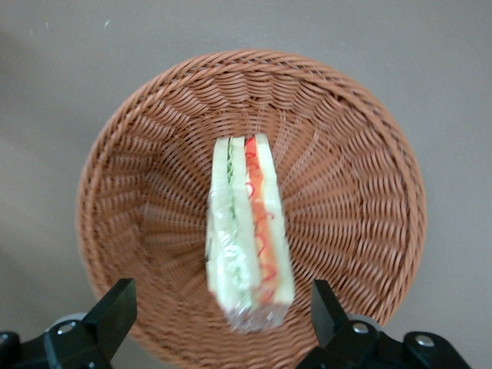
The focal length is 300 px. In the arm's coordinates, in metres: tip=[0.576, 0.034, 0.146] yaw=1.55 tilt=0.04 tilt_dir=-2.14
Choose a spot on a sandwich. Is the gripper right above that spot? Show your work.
Sandwich: pixel (247, 234)
Where the gripper would land: (229, 267)
Offset right in the image ≈ 0.011 m
Offset up in the image ≈ 0.015 m
Image right, in the arm's axes = (cos(yaw), sin(yaw)) = (cos(1.55), sin(1.55)) = (0.021, 1.000)
Image up, in the arm's axes = (-sin(yaw), cos(yaw)) = (-1.000, 0.021)
Move = offset right × image right + offset up × image up = 0.011 × (0.021, 1.000) + 0.015 × (-1.000, 0.021) = (-0.015, 0.011) m
New position = tip + move = (0.576, 0.034) + (-0.015, 0.011) = (0.561, 0.045) m
Distance to move = √((-0.015)² + 0.011²) = 0.019 m
Lined up (within 0.02 m)? 0.019 < 0.02, so yes
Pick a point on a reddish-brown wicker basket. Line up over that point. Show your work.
Reddish-brown wicker basket: pixel (345, 192)
Where the gripper would land: (229, 267)
Offset right in the image ≈ 0.102 m
Offset up in the image ≈ 0.028 m
Image right, in the arm's axes = (cos(yaw), sin(yaw)) = (cos(1.55), sin(1.55)) = (0.021, 1.000)
Image up, in the arm's axes = (-sin(yaw), cos(yaw)) = (-1.000, 0.021)
Move = offset right × image right + offset up × image up = 0.102 × (0.021, 1.000) + 0.028 × (-1.000, 0.021) = (-0.026, 0.103) m
New position = tip + move = (0.576, 0.034) + (-0.026, 0.103) = (0.550, 0.137) m
Distance to move = √((-0.026)² + 0.103²) = 0.106 m
Lined up already (within 0.02 m)? 0.106 ≥ 0.02, so no
